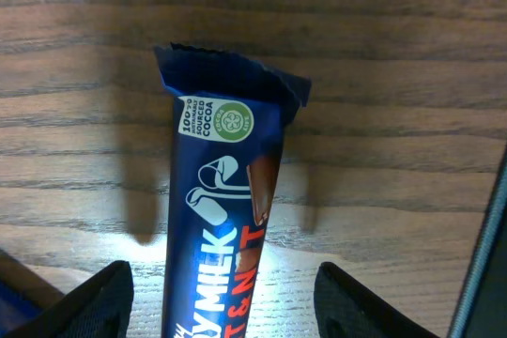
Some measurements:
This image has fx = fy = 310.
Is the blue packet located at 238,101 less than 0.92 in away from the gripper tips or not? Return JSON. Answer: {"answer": false}
